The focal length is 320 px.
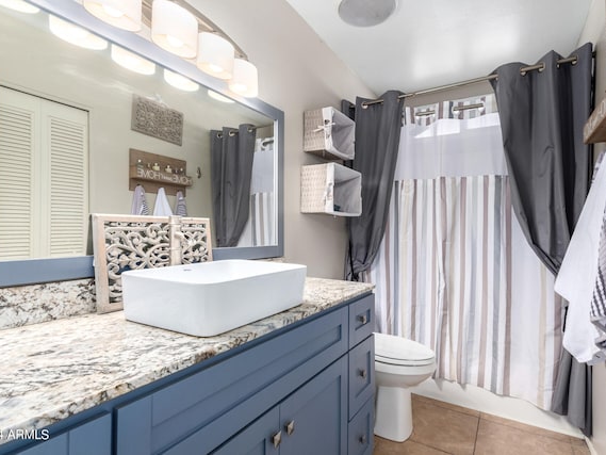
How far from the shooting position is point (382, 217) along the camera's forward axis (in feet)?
7.36

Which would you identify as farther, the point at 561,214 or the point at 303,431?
the point at 561,214

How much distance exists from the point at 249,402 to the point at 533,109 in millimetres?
2104

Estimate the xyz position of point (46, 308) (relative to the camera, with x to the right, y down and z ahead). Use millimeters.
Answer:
(-690, 218, 881)

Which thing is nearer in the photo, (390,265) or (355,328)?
(355,328)

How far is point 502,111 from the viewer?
1829mm

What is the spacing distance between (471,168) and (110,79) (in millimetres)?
1989

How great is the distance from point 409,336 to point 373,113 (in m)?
1.63

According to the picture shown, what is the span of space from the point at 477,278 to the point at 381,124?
48.6 inches

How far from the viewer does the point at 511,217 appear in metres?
1.90

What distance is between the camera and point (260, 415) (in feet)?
2.66

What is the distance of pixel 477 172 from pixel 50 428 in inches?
88.6

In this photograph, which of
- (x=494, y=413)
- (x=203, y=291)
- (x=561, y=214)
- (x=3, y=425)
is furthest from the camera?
(x=494, y=413)

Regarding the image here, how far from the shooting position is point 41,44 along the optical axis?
88 cm

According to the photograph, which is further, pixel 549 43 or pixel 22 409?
pixel 549 43

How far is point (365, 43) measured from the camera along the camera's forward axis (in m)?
1.99

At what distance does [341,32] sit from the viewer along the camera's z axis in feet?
6.28

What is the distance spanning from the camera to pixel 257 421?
798 mm

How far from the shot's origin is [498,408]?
6.47ft

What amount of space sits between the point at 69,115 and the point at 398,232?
1.95 m

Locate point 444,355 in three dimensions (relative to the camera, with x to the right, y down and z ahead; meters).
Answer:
(0.96, 0.87, 2.10)

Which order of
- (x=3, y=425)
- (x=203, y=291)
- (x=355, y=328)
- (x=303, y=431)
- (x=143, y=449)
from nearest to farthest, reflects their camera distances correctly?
(x=3, y=425) < (x=143, y=449) < (x=203, y=291) < (x=303, y=431) < (x=355, y=328)

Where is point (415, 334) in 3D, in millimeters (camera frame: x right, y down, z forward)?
(805, 756, 2213)
